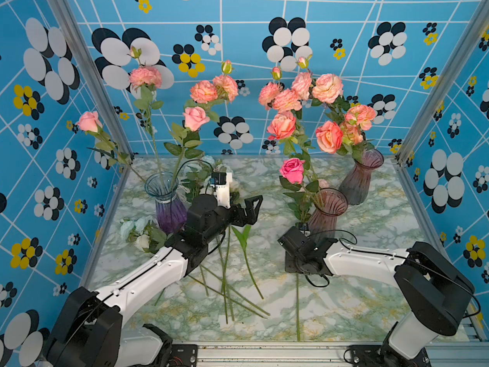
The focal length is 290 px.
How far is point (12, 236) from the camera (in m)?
0.65
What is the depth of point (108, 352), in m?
0.43
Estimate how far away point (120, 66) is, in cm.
95.5
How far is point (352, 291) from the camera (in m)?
0.87
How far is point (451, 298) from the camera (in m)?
0.46
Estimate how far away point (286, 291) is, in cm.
87.1
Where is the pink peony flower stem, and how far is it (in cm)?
(303, 85), 74.7 cm
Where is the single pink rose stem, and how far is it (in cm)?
(329, 134), 68.7 cm
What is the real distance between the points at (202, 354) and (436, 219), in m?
0.94
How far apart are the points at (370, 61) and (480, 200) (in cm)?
54.5
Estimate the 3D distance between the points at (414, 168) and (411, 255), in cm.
80.6
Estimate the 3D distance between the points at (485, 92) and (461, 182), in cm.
28.1
